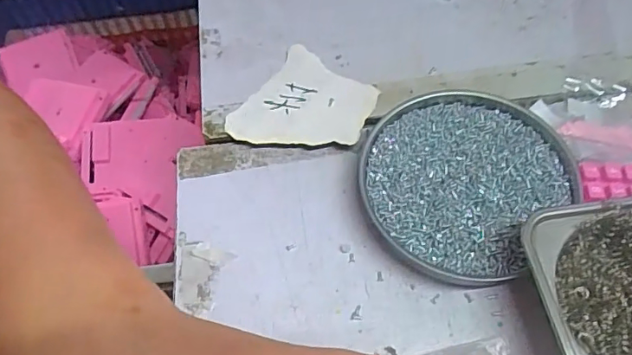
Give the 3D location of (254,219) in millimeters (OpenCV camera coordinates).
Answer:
(-41, 28, 348)

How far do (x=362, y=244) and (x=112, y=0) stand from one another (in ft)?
3.528

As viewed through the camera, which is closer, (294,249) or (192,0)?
(294,249)

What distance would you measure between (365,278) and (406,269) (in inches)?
1.03

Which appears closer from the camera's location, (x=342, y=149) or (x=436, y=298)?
(x=436, y=298)

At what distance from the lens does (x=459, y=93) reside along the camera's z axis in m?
0.367

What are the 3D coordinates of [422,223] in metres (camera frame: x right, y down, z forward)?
(0.069, 0.030, 0.333)

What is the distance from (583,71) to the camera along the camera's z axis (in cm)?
39.2

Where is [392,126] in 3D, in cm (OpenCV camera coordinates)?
(5.3, -3.5, 35.7)

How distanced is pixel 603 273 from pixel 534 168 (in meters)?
0.085

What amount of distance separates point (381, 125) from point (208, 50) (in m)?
0.163

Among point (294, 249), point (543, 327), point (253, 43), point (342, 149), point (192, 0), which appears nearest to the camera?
point (543, 327)

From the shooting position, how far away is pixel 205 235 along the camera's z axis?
0.341 meters

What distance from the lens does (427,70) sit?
40.0 cm

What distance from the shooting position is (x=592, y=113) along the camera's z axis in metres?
0.377

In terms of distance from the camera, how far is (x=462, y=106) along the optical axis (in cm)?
36.7

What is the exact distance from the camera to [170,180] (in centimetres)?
75.2

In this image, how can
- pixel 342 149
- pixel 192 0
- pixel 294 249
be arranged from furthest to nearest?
1. pixel 192 0
2. pixel 342 149
3. pixel 294 249

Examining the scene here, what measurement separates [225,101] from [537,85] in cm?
23.4

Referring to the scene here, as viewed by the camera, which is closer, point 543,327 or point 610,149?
point 543,327

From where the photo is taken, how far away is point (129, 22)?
123.2cm

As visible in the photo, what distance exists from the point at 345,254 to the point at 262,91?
0.143 meters

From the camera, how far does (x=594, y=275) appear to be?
0.918ft
